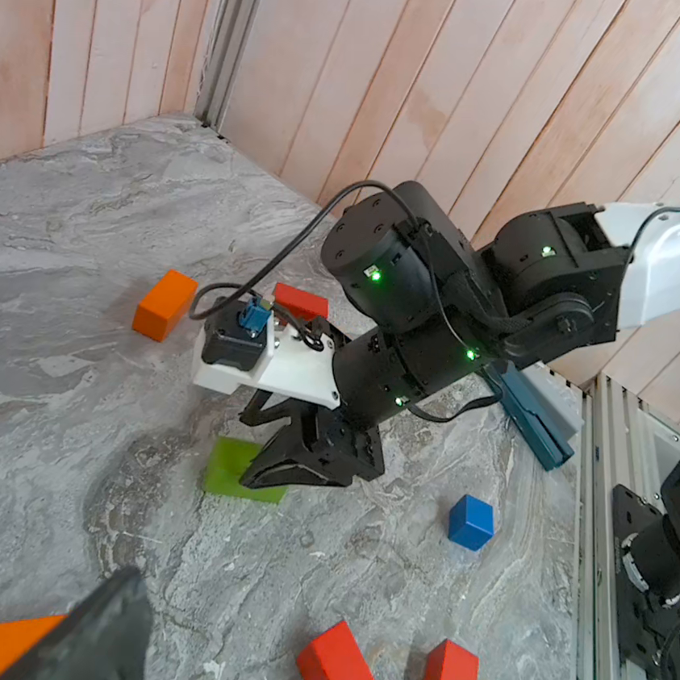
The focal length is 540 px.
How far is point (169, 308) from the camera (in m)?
0.484
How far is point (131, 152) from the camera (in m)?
0.661
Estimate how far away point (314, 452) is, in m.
0.343
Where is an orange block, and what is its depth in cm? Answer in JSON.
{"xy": [164, 305], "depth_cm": 48.3}
